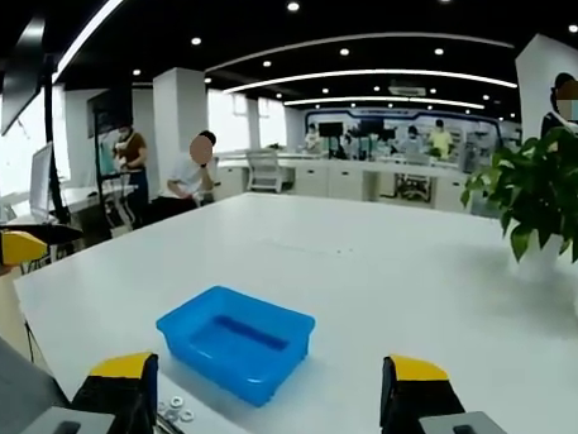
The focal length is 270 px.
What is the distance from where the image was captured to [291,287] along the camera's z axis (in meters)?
0.474

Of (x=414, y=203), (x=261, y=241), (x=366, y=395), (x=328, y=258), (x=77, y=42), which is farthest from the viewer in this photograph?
(x=414, y=203)

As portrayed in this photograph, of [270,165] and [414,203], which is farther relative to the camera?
[414,203]

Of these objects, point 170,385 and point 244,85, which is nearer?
point 170,385

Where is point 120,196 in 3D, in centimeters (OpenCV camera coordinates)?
(-145.1, -19.2, 198.4)

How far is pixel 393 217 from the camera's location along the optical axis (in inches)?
35.89

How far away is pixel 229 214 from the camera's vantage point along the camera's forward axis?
3.225ft

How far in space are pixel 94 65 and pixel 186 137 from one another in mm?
2034

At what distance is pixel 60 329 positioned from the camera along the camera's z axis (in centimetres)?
29.7

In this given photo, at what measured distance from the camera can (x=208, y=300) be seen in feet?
1.189

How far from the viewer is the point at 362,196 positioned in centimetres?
277.9

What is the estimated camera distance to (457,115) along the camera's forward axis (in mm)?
4781

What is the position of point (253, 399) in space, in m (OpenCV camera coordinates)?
(-0.033, 0.185, 0.224)

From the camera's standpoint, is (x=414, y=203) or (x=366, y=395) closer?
(x=366, y=395)

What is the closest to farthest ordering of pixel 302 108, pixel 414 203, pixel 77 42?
pixel 77 42 → pixel 414 203 → pixel 302 108

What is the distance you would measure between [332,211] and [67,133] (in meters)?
4.330

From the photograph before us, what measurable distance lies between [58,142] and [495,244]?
4.864m

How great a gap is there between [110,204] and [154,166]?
2485 mm

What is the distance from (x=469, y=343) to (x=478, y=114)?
6418 mm

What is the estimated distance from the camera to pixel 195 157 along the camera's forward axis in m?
2.205

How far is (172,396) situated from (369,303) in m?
0.332

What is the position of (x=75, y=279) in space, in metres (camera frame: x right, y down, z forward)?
(-0.502, 0.142, 0.469)

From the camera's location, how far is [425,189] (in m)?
4.536
